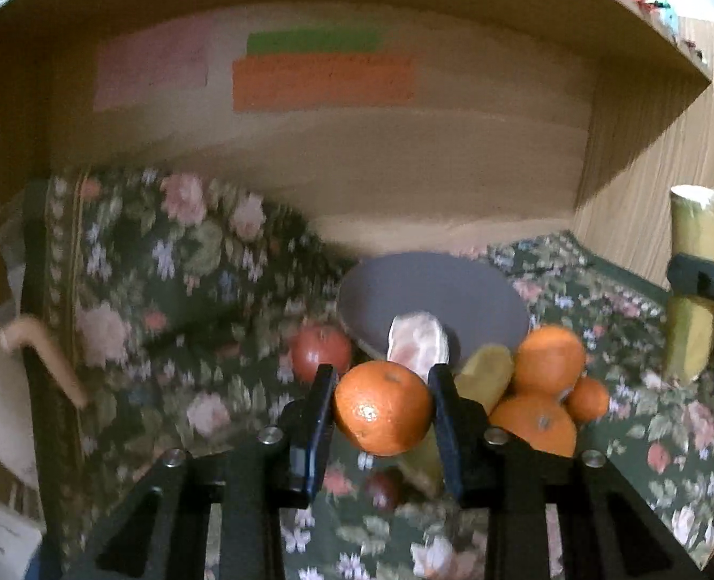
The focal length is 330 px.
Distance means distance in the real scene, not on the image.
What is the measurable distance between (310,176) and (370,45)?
168mm

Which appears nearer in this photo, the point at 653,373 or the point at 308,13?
the point at 653,373

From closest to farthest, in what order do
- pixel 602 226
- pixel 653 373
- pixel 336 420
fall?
1. pixel 336 420
2. pixel 653 373
3. pixel 602 226

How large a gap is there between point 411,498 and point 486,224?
39.2cm

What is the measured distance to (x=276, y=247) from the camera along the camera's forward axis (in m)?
0.33

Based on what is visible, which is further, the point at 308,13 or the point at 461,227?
the point at 461,227

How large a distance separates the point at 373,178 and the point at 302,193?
87 mm

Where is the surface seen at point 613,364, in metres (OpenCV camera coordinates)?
(0.250, 0.075, 0.246)

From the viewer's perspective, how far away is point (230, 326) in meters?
0.29

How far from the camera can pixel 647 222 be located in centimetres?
31.8

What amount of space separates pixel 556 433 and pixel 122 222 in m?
0.34

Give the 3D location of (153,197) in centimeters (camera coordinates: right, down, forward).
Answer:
(-16.6, -7.3, 22.1)

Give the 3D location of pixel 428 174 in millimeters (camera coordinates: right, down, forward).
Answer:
(88, -146, 390)

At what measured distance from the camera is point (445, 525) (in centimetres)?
15.1

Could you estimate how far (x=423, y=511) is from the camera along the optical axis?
161mm

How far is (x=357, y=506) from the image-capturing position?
164 mm

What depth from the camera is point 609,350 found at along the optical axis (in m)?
0.27

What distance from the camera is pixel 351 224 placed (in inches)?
15.91

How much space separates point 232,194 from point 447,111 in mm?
268

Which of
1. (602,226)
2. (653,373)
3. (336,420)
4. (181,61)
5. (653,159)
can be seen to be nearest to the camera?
(336,420)

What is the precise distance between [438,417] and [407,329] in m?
0.16

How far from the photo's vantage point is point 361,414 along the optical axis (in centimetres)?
9.3
